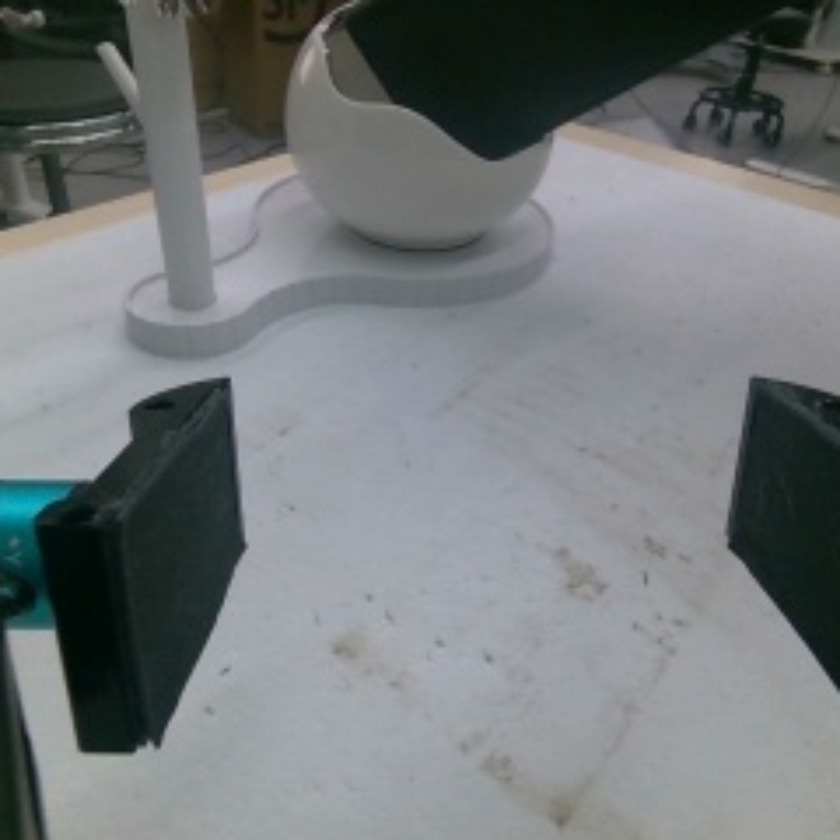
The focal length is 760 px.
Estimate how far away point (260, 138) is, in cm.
252.5
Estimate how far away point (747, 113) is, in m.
3.043
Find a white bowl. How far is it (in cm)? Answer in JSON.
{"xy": [397, 180], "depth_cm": 34.4}
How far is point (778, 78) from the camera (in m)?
3.482
